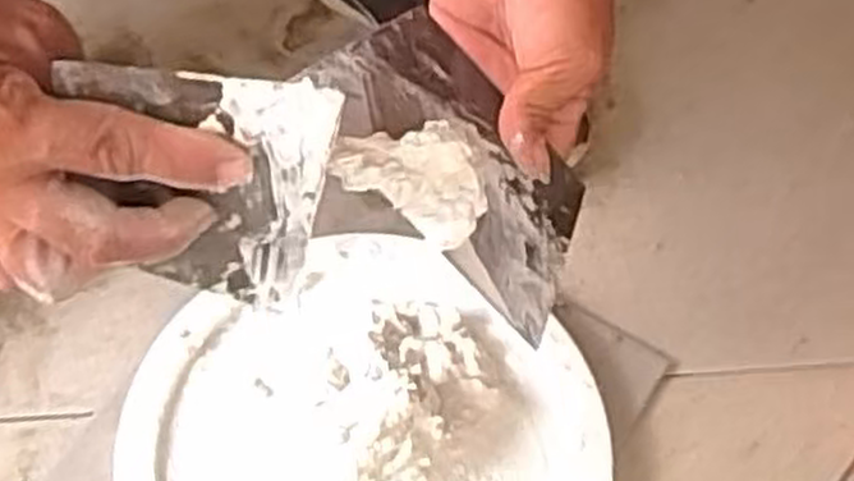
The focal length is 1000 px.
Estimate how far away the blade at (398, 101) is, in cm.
43.9
